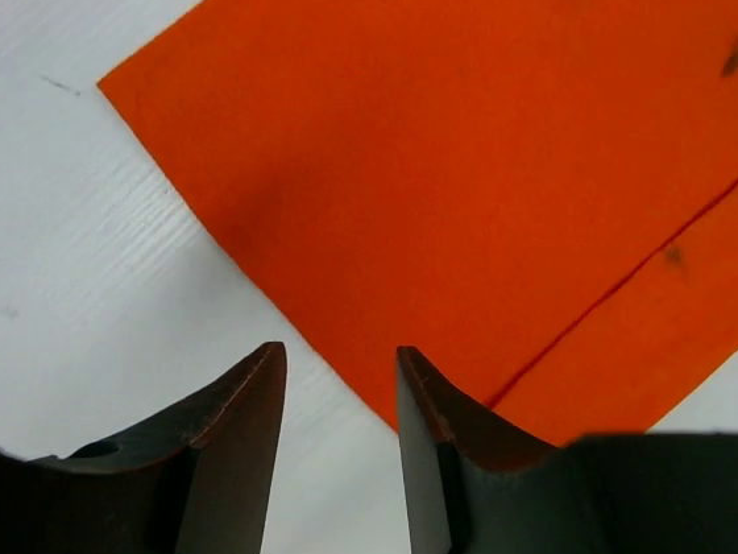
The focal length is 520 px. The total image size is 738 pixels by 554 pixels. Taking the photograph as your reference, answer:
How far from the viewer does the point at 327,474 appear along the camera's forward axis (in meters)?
0.294

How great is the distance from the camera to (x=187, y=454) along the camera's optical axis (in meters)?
0.071

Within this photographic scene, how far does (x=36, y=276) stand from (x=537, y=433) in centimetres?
28.8

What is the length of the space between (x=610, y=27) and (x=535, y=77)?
4.8 centimetres

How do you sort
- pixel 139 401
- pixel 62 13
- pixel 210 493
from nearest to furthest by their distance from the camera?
pixel 210 493, pixel 62 13, pixel 139 401

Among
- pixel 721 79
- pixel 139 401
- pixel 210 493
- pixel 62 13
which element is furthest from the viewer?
pixel 721 79

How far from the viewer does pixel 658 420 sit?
0.327m

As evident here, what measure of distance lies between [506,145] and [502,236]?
0.157 feet

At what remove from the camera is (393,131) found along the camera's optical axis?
26.2 cm

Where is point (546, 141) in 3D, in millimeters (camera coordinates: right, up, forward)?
(94, 72, 277)

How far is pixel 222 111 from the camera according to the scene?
246mm

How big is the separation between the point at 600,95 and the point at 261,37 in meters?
0.178

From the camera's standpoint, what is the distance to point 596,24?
271mm

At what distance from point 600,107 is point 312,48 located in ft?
0.508

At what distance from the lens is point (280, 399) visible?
145 mm

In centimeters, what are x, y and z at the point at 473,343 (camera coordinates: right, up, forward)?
(5.9, -3.8, 29.0)

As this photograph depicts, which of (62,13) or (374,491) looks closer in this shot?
(62,13)

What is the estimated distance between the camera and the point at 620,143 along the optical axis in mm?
285

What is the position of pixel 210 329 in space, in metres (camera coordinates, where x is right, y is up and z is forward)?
(-0.082, -0.027, 0.265)

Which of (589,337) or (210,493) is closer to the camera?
(210,493)

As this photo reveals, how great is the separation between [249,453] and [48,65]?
8.61 inches

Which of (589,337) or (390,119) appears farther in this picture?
(589,337)

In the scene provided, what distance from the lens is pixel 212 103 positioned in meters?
0.245
